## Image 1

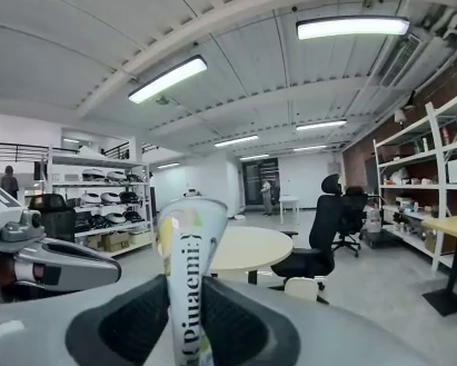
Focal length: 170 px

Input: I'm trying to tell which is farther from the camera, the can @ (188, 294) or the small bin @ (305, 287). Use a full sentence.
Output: Of the two, the can @ (188, 294) and the small bin @ (305, 287), the farther is the small bin.
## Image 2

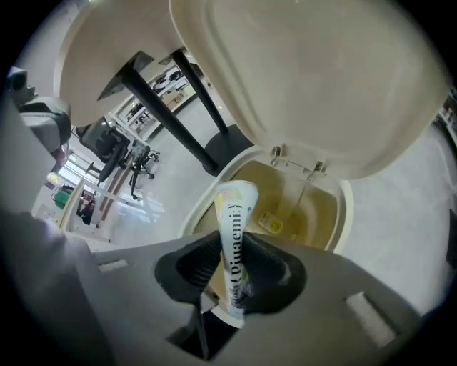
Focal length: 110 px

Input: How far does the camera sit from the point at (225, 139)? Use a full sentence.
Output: Seen from the camera, the point at (225, 139) lies at a depth of 0.8 m.
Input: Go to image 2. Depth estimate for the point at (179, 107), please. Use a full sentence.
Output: In camera coordinates, the point at (179, 107) has a depth of 2.0 m.
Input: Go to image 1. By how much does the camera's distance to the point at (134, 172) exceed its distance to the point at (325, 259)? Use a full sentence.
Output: The camera's distance to the point at (134, 172) is greater than its distance to the point at (325, 259) by 2.1 m.
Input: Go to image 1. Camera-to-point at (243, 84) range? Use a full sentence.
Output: Seen from the camera, the point at (243, 84) lies at a depth of 2.7 m.
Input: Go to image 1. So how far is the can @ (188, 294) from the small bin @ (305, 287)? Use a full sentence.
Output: The real-world distance between the can @ (188, 294) and the small bin @ (305, 287) is approximately 1.0 m.
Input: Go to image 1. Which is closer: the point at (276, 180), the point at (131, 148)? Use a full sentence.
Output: When the point at (276, 180) and the point at (131, 148) are compared by distance to the camera, the closer is the point at (131, 148).
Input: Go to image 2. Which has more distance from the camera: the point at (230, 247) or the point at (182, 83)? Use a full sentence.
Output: Of the point at (182, 83) and the point at (230, 247), the one sitting further away is the point at (182, 83).
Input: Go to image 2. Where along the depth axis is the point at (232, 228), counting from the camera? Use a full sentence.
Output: Looking through the camera, the point at (232, 228) is about 0.1 m away.
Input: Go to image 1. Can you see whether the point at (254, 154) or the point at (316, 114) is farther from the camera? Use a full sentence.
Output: Depth comparison of the point at (254, 154) and the point at (316, 114): the farther is the point at (254, 154).
